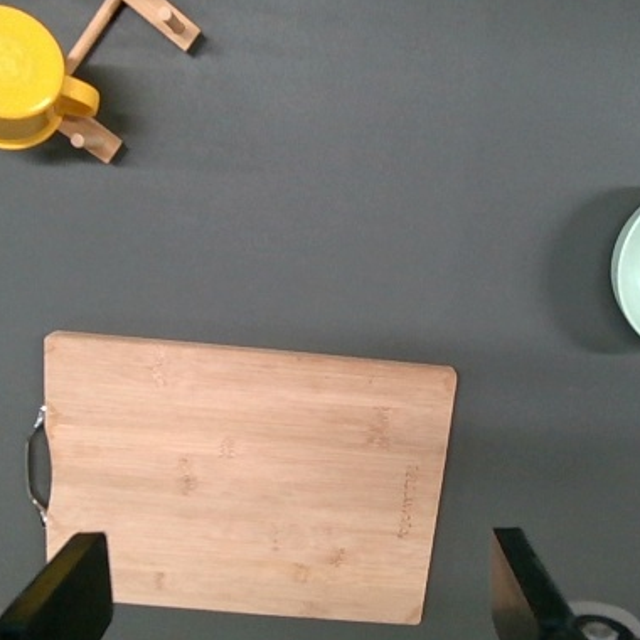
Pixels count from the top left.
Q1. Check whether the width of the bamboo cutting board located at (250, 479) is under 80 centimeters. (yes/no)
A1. Yes.

